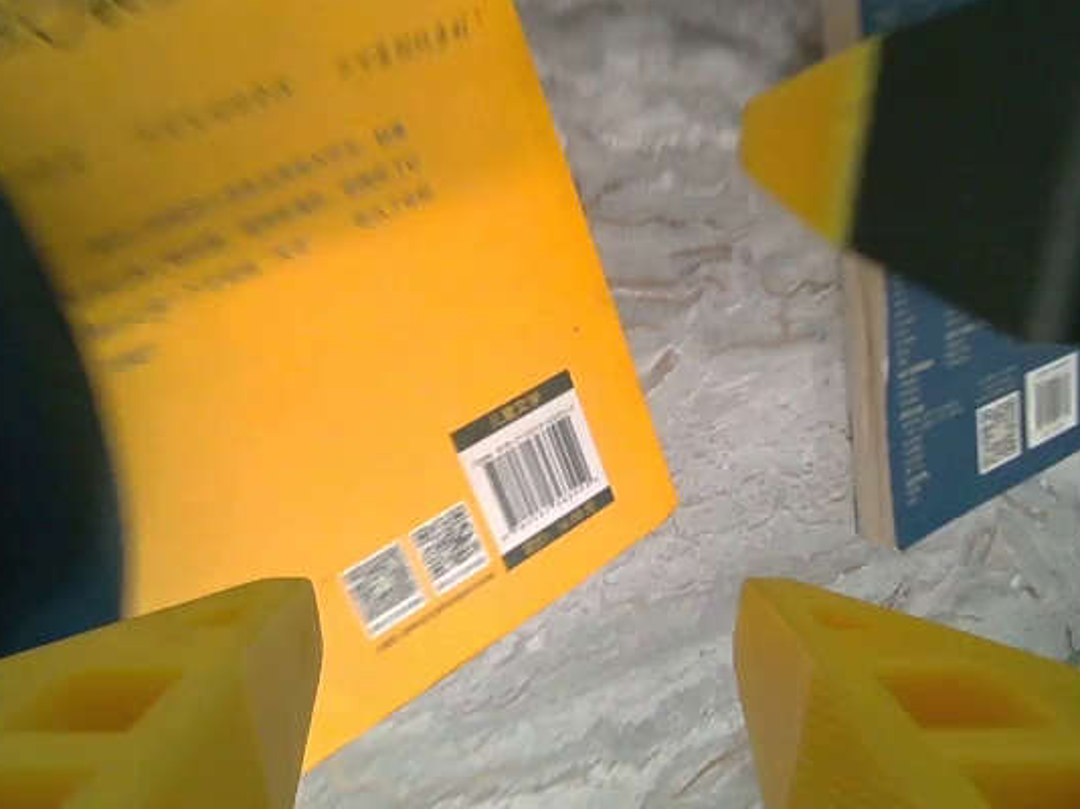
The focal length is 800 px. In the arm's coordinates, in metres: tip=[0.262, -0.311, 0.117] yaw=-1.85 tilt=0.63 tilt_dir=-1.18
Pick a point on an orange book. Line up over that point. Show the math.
Orange book: pixel (263, 243)
Where the gripper would land: (315, 456)
Offset right in the image ~ -0.010 m
Offset up in the image ~ 0.045 m
Image right, in the arm's axes = (cos(yaw), sin(yaw)) = (cos(-1.85), sin(-1.85)) = (-0.276, -0.961)
Image up, in the arm's axes = (-sin(yaw), cos(yaw)) = (0.961, -0.276)
Move = offset right * image right + offset up * image up = -0.010 * (-0.276, -0.961) + 0.045 * (0.961, -0.276) = (0.046, -0.003) m
New position = tip + move = (0.262, -0.311) + (0.046, -0.003) = (0.308, -0.314) m
Length of the move = sqrt(0.046**2 + (-0.003)**2) = 0.046 m
Lined up before moving (within 0.02 m)? 0.046 >= 0.02, so no
